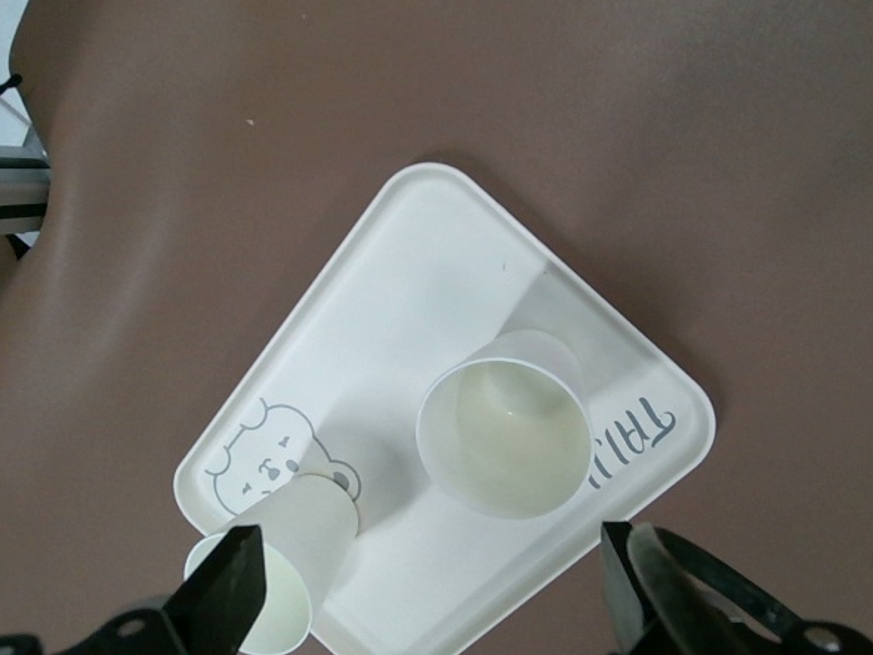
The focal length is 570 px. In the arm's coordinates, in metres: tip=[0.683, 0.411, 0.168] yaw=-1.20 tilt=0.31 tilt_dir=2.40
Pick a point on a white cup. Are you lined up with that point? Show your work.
White cup: at (307, 519)
Spot straight below the gripper: (528, 357)
Gap right in the picture ≈ -0.116 m
Gap up in the picture ≈ -0.088 m
Picture right, in the arm's axes = (cos(yaw), sin(yaw)) = (cos(-1.20), sin(-1.20)) = (0.362, -0.932)
Picture up, in the arm's axes = (-sin(yaw), cos(yaw)) = (0.932, 0.362)
Move = gap right × picture right + gap up × picture up = -0.116 × (0.362, -0.932) + (-0.088) × (0.932, 0.362) = (-0.124, 0.076) m
New position = tip + move = (0.683, 0.411) + (-0.124, 0.076) = (0.559, 0.487) m
Distance to move = √((-0.124)² + 0.076²) = 0.145 m
Lined up (within 0.02 m)? 0.145 ≥ 0.02, so no
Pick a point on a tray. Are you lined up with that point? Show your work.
Tray: at (434, 272)
Spot straight below the gripper: (528, 357)
Gap right in the picture ≈ -0.053 m
Gap up in the picture ≈ 0.046 m
Picture right, in the arm's axes = (cos(yaw), sin(yaw)) = (cos(-1.20), sin(-1.20)) = (0.362, -0.932)
Picture up, in the arm's axes = (-sin(yaw), cos(yaw)) = (0.932, 0.362)
Move = gap right × picture right + gap up × picture up = -0.053 × (0.362, -0.932) + 0.046 × (0.932, 0.362) = (0.024, 0.066) m
New position = tip + move = (0.683, 0.411) + (0.024, 0.066) = (0.707, 0.477) m
Distance to move = √(0.024² + 0.066²) = 0.070 m
Lined up (within 0.02 m)? 0.070 ≥ 0.02, so no
